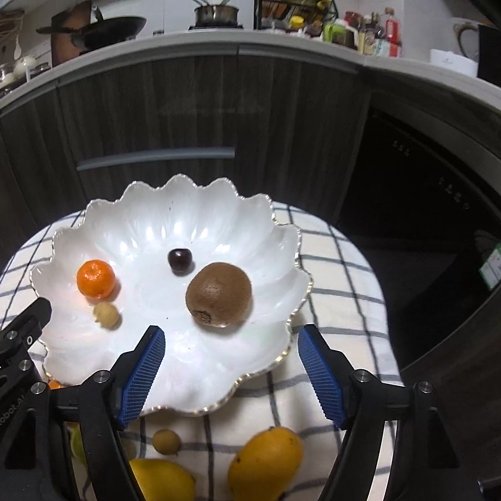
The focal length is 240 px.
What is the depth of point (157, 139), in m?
0.664
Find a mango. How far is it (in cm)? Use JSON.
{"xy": [266, 463], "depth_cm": 12.4}
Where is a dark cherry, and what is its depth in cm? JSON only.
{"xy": [179, 259], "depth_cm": 26.1}
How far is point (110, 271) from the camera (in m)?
0.240
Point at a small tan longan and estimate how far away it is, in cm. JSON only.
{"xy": [106, 314], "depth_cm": 21.4}
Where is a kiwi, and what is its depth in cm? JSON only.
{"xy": [219, 294], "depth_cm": 20.2}
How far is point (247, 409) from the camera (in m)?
0.183
